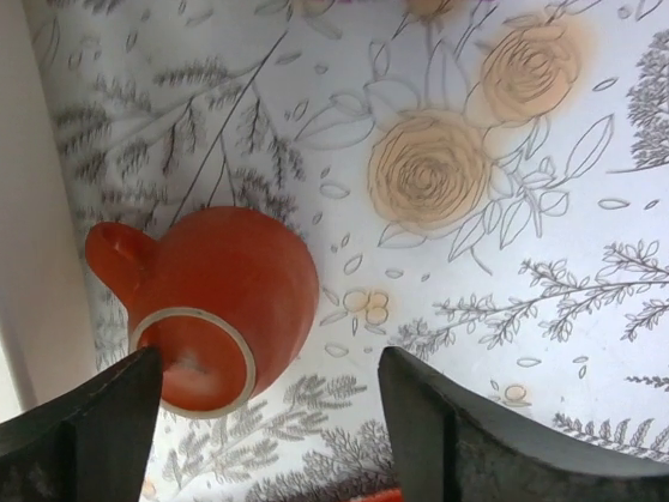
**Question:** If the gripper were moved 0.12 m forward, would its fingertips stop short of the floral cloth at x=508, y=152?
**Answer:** no

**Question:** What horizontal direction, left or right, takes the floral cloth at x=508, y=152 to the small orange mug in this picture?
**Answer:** left

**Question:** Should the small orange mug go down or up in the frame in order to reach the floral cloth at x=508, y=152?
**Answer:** up

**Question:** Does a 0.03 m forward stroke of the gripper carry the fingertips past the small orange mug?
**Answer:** yes

